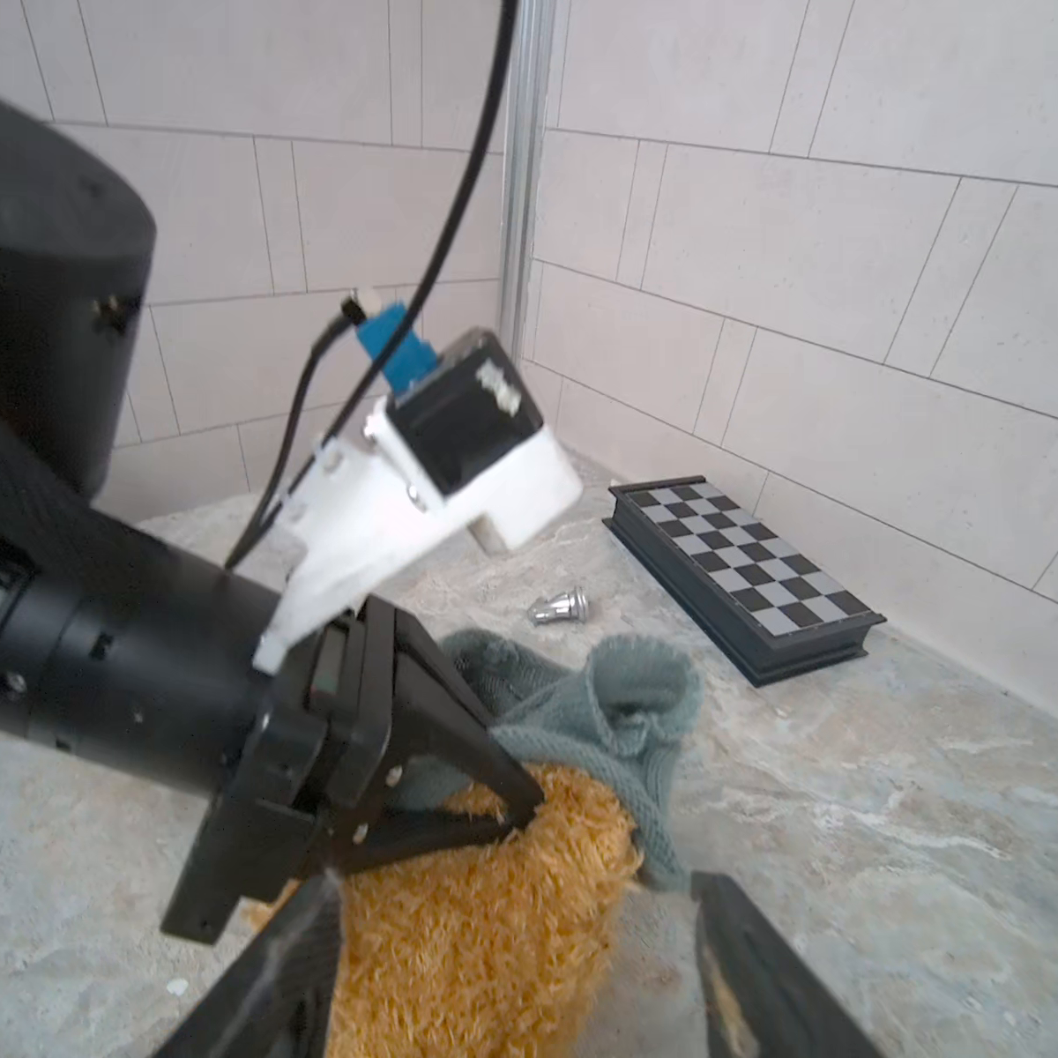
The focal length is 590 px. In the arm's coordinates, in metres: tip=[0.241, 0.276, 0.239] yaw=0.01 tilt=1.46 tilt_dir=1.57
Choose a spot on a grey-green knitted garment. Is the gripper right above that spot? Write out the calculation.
Grey-green knitted garment: at (604, 706)
Spot straight below the gripper: below the picture
Error right in the picture ≈ 0.042 m
Error up in the picture ≈ 0.099 m
Picture right, in the arm's axes = (cos(yaw), sin(yaw)) = (cos(0.01), sin(0.01)) = (1.000, 0.010)
Picture up, in the arm's axes = (-sin(yaw), cos(yaw)) = (-0.010, 1.000)
Move = error right * picture right + error up * picture up = 0.042 * (1.000, 0.010) + 0.099 * (-0.010, 1.000) = (0.041, 0.099) m
Target = tip + move = (0.241, 0.276) + (0.041, 0.099) = (0.282, 0.375) m
Distance to move = sqrt(0.041^2 + 0.099^2) = 0.107 m
Lined up (within 0.02 m)? 0.107 >= 0.02, so no
